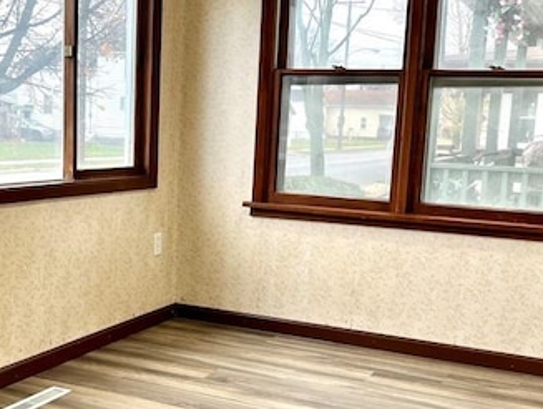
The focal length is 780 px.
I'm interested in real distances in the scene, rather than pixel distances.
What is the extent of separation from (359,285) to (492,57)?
1256 mm

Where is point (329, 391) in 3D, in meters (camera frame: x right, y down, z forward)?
(0.25, 0.79, 3.29)

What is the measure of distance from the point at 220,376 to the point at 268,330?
82 cm

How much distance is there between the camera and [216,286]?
4325 mm

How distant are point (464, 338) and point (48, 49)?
7.72ft

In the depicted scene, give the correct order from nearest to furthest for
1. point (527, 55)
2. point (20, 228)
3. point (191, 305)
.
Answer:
point (20, 228), point (527, 55), point (191, 305)

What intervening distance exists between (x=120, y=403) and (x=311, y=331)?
4.46ft

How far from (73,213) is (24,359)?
0.69 meters

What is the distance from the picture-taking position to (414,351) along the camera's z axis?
3887 mm

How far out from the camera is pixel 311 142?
4104 millimetres

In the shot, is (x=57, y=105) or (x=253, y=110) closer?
(x=57, y=105)

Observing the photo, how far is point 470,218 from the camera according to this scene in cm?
377

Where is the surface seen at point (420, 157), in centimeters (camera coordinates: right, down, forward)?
(72, -23, 387)

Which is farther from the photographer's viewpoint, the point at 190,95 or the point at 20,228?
the point at 190,95

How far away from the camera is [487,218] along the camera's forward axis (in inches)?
147

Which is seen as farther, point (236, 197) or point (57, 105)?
point (236, 197)

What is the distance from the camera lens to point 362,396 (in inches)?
128

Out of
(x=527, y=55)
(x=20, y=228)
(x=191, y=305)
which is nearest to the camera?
(x=20, y=228)

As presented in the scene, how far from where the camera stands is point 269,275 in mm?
4188

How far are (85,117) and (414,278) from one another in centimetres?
177

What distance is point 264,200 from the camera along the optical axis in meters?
4.17

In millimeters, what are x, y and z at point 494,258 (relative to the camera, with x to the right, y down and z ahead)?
(1042, 258, 3738)

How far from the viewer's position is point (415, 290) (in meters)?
3.89
